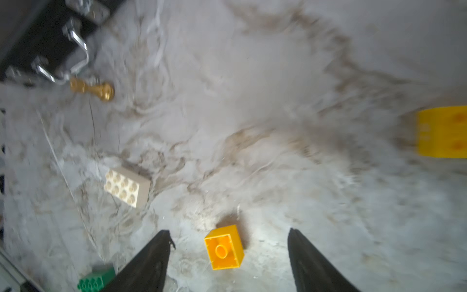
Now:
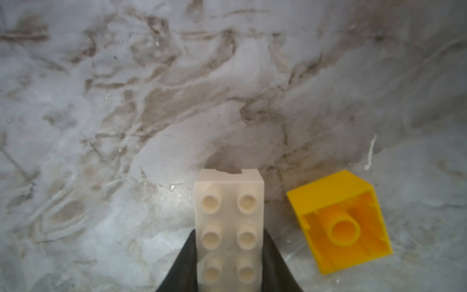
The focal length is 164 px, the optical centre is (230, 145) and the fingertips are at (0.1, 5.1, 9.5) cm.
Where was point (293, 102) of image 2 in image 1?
[205, 186]
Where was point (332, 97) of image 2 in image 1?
[219, 186]
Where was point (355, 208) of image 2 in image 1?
[225, 242]
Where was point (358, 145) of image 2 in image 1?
[232, 208]
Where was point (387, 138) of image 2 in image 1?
[244, 206]
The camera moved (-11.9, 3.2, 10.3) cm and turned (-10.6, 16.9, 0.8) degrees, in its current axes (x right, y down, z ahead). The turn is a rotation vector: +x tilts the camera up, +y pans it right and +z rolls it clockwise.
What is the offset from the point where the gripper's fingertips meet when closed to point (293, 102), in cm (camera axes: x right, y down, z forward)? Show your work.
In image 1: (205, 186)
Lens distortion: small
With the camera's turn undone = (205, 186) rotated by (10.6, -16.9, -0.8) degrees = (153, 158)
Parallax in x = 153 - 293 = -140 px
Pixels from centre = 153 - 230 = -77 px
Depth = (focal length × move right - pixels from centre × move ahead) / parallax = (164 × (-11.9) - (-77) × 10.3) / (-140) = (-1951.6 - (-793.1)) / (-140) = -1158.5 / (-140) = 8.3 cm
Right of the camera ≈ 3.2 cm
Down from the camera ≈ -2.0 cm
From the fingertips = (right, down, depth) - fingertips = (3.2, -2.0, 8.3) - (0.1, 5.1, 9.5) = (3.1, -7.1, -1.2) cm
Between the fingers? no
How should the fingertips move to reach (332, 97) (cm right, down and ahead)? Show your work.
In image 1: (219, 186)
Lens distortion: small
With the camera's turn undone = (219, 186) rotated by (10.6, -16.9, -0.8) degrees = (169, 157)
Parallax in x = 169 - 332 = -163 px
Pixels from centre = 169 - 230 = -61 px
Depth = (focal length × move right - pixels from centre × move ahead) / parallax = (164 × (-11.9) - (-61) × 10.3) / (-163) = (-1951.6 - (-628.3)) / (-163) = -1323.3 / (-163) = 8.1 cm
Right of the camera ≈ 5.1 cm
Down from the camera ≈ -2.2 cm
From the fingertips = (right, down, depth) - fingertips = (5.1, -2.2, 8.1) - (0.1, 5.1, 9.5) = (5.0, -7.3, -1.4) cm
Between the fingers? no
